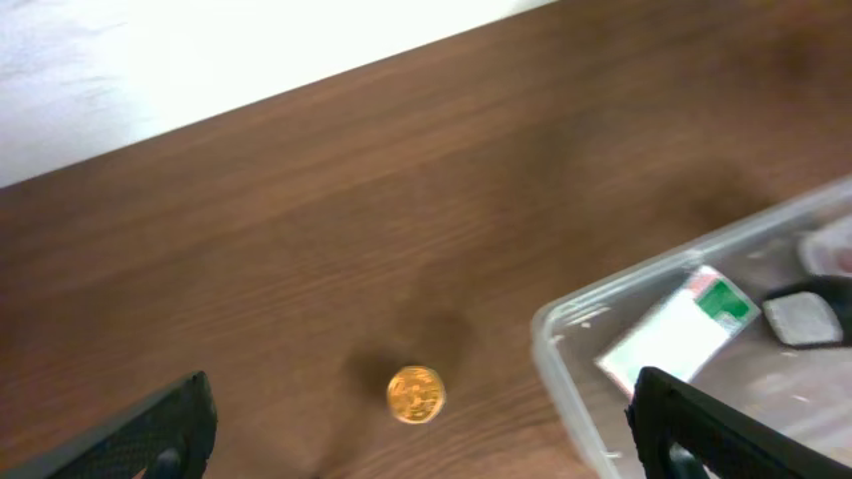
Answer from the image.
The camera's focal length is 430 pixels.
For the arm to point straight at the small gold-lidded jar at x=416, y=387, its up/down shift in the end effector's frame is 16.6cm down.
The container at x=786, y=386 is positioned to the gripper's right.
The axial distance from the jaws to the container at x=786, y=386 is 18.8cm.
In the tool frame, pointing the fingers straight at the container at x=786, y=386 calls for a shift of 29.0cm right and 18.6cm down.
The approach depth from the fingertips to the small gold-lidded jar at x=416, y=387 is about 16.8cm.
